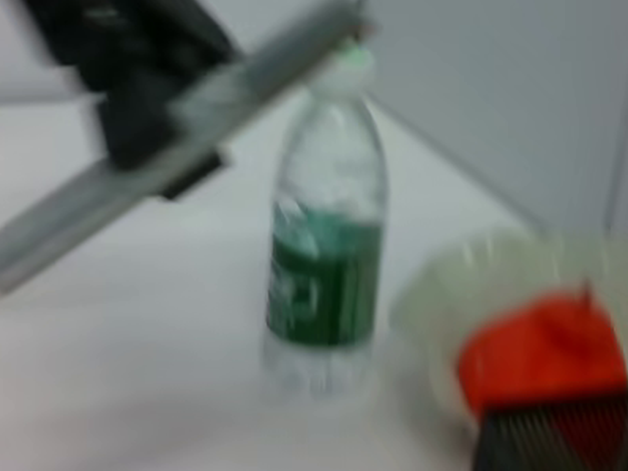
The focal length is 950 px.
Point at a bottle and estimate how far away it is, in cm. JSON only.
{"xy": [332, 180], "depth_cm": 47.1}
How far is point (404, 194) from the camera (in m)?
0.765
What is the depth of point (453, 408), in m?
0.444
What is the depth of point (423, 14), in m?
0.870
